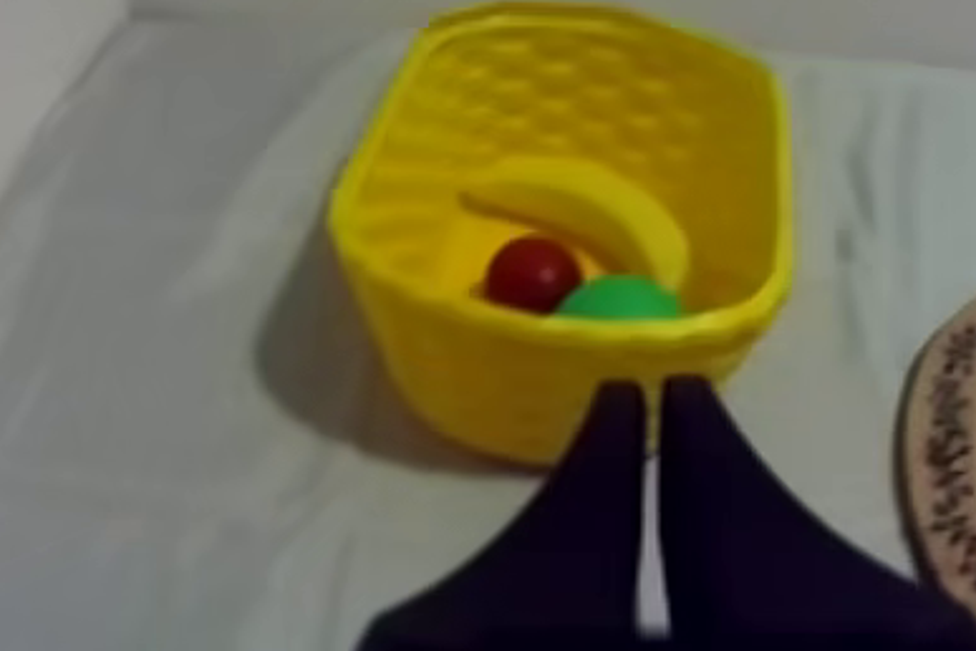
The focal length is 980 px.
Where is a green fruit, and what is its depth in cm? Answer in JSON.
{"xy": [609, 288], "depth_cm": 44.2}
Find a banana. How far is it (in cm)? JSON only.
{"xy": [563, 193], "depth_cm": 54.8}
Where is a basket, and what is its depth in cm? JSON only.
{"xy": [581, 82], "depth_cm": 55.6}
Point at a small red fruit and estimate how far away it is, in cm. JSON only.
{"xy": [533, 276], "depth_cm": 47.9}
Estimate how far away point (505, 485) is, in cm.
42.3
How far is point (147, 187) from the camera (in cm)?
55.8
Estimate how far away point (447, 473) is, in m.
0.43
